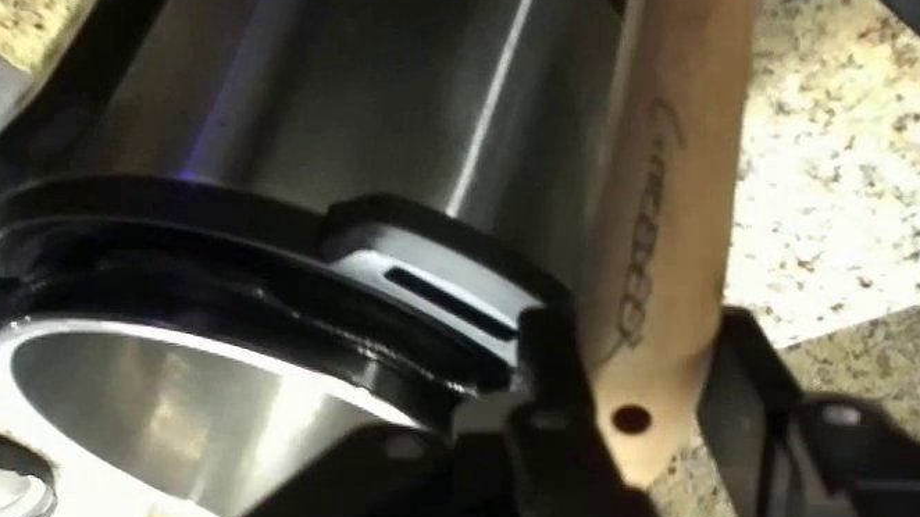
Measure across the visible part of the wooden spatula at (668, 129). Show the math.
Physical span ≈ 2.0 cm
Opposite edges: (606, 121), (738, 138)
Apparent span = sqrt((738 - 606)^2 + (138 - 121)^2) = 133 px
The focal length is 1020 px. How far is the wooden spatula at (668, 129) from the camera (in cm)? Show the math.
Depth = focal length * physical span / apparent span = 1020 * 2.0 / 133 = 15.3 cm
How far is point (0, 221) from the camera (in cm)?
31.2
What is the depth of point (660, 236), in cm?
15.0
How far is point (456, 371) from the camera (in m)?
0.293
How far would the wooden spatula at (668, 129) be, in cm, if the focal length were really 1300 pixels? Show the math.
Depth = focal length * physical span / apparent span = 1300 * 2.0 / 133 = 19.5 cm
